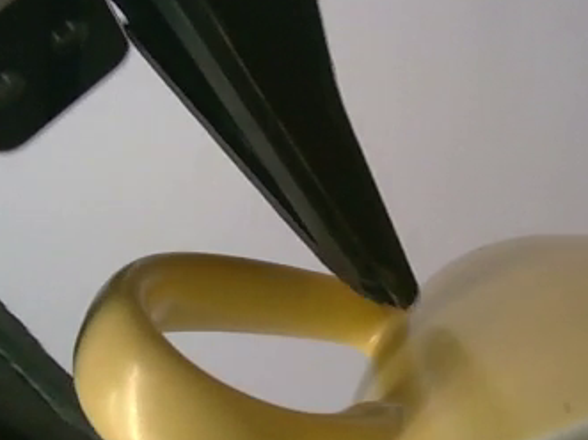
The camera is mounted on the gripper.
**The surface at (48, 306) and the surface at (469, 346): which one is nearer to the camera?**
The surface at (469, 346)

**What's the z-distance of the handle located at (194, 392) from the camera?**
2.8 in

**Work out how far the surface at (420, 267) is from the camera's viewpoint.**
22.1 in

